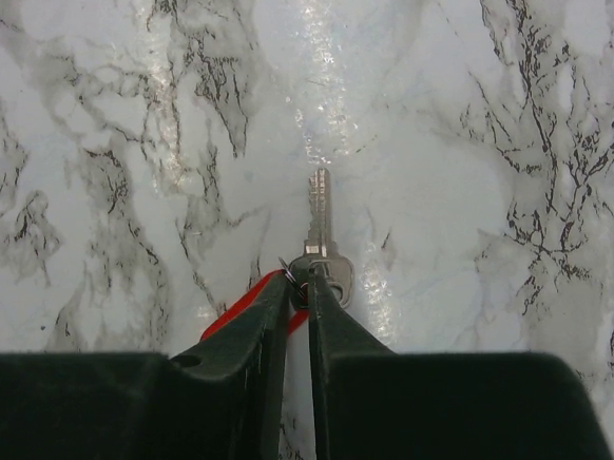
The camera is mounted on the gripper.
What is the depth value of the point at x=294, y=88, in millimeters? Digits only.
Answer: 160
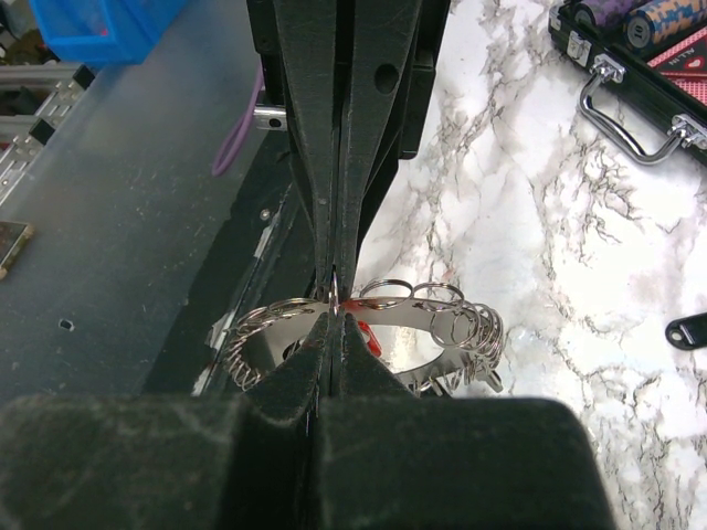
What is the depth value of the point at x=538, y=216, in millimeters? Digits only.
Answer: 371
